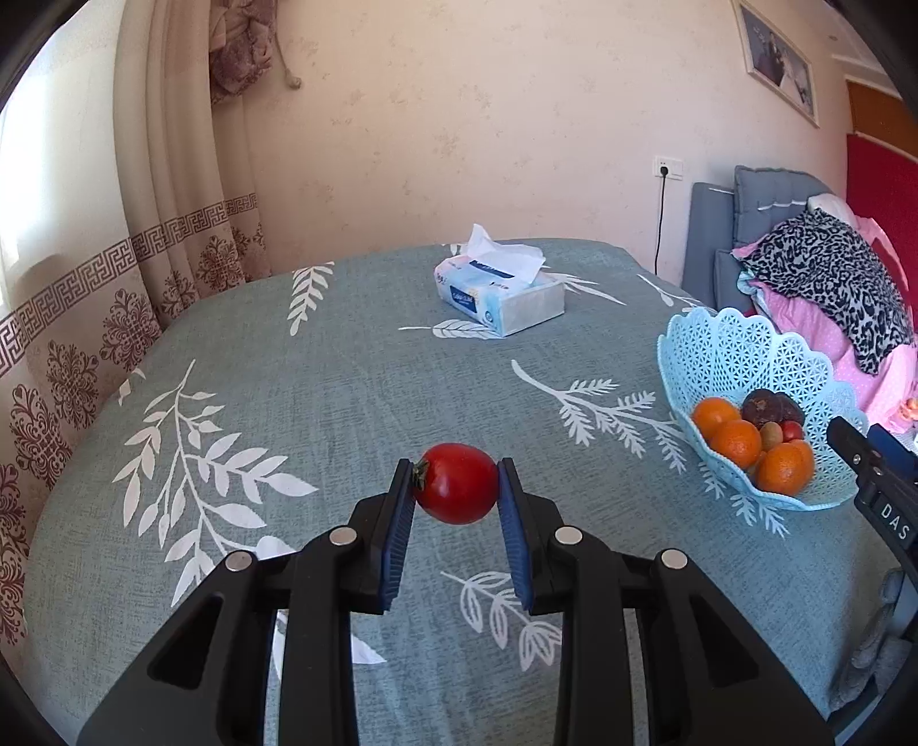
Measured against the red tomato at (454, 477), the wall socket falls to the right in the image.
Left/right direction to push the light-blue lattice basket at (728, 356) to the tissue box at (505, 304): left.
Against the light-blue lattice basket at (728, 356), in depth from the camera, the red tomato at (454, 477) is closer.
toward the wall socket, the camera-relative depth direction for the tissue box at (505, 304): farther
